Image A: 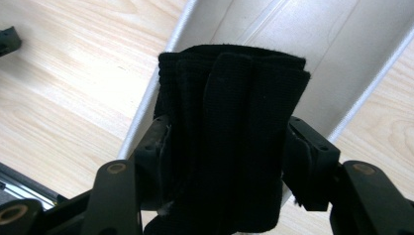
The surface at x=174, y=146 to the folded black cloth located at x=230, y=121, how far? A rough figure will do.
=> 0.03 m.
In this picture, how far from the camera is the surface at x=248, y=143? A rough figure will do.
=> 0.09 m.
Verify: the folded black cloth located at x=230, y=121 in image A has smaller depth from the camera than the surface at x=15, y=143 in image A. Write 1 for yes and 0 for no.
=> 1
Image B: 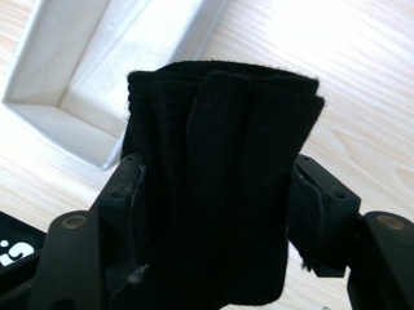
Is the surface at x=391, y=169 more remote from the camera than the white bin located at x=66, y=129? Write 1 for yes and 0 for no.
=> 1
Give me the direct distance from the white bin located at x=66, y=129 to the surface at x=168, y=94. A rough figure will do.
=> 0.19 m.
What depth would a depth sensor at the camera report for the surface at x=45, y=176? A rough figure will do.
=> 0.31 m.
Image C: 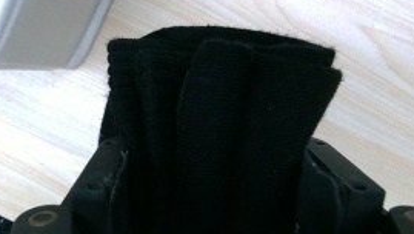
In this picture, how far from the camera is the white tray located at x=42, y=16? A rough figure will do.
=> 0.18 m.
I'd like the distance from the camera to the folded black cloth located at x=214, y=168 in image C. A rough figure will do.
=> 0.09 m.
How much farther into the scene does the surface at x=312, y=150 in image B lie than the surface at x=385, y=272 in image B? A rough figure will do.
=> 0.27 m.
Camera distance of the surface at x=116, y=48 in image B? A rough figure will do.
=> 0.28 m.
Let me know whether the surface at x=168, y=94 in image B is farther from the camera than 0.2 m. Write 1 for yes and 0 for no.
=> 0
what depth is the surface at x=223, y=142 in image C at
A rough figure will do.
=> 0.09 m.
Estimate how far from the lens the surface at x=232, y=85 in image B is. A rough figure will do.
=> 0.08 m.
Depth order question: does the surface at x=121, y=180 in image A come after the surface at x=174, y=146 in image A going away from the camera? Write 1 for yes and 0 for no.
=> 0
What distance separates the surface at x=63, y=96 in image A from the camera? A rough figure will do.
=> 0.24 m.
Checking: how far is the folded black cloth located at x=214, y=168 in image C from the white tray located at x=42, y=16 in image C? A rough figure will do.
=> 0.14 m.
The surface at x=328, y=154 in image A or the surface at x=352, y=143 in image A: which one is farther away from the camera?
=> The surface at x=352, y=143 in image A.
